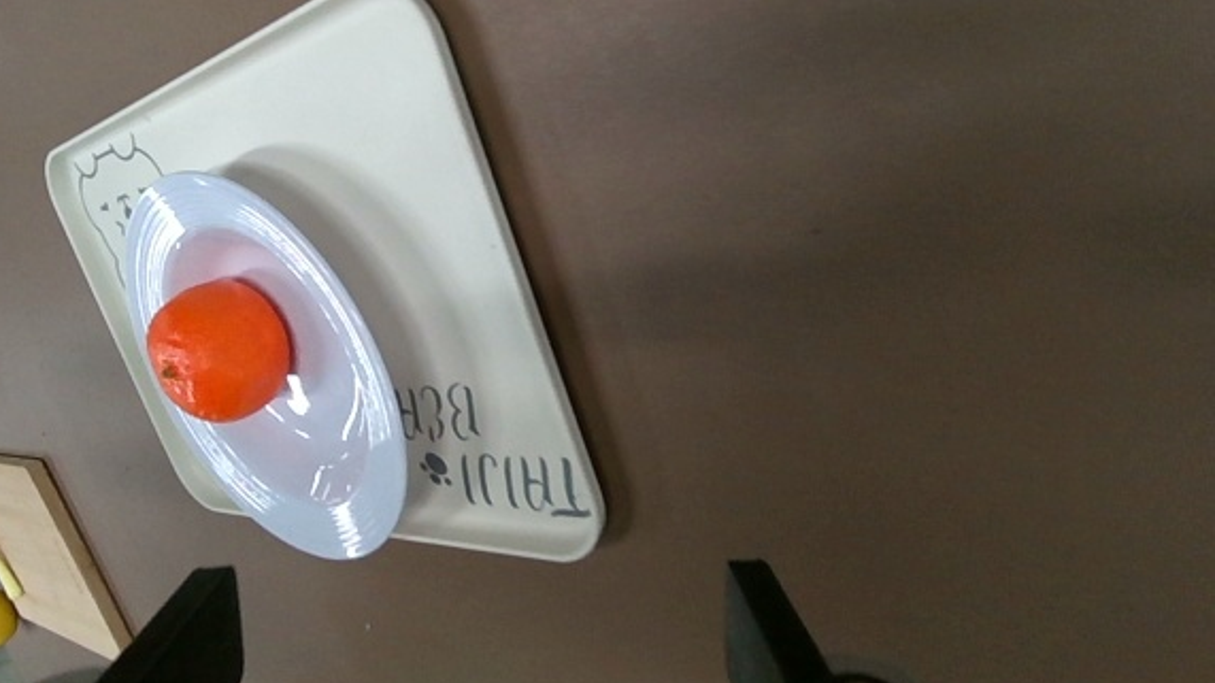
the plate located at <313, 467> camera range: 0.491 m.
gripper opening for the orange located at <220, 354>: 0.066 m.
estimated depth of the orange located at <220, 354>: 0.412 m.
distance from the tray located at <333, 111> to the plate located at <313, 467>: 0.229 m.
